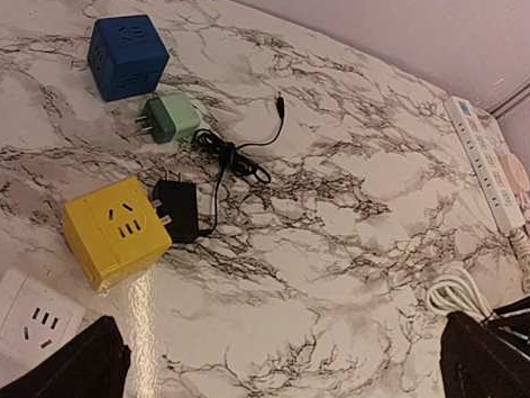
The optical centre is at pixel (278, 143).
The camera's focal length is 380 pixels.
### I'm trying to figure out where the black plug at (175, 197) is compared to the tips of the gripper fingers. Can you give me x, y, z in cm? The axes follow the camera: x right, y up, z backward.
-8.8, 0.8, -21.8

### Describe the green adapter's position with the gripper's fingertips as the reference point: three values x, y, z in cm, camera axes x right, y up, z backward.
-10.6, 7.7, -25.4

